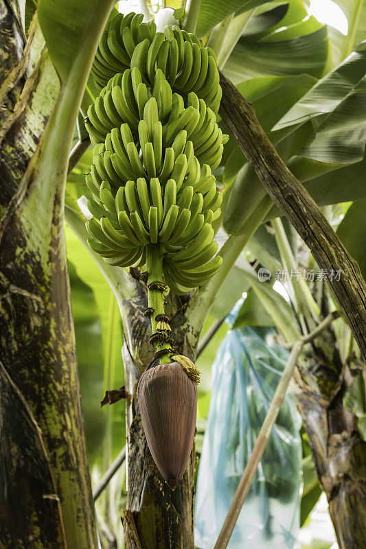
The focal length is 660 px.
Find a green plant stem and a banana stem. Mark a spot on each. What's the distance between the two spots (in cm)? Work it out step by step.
Green plant stem: at (227, 263), depth ≈ 231.3 cm
Banana stem: at (157, 300), depth ≈ 158.6 cm
Difference in the image plane ≈ 23.9 cm
Depth difference = 231.3 - 158.6 = 72.7 cm
Straight-line distance = √(difference in the image plane² + depth difference²) = √(23.9² + 72.7²) = 76.5 cm
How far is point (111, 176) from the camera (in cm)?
171.9
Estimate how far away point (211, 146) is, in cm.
184.3
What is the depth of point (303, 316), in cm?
330.7
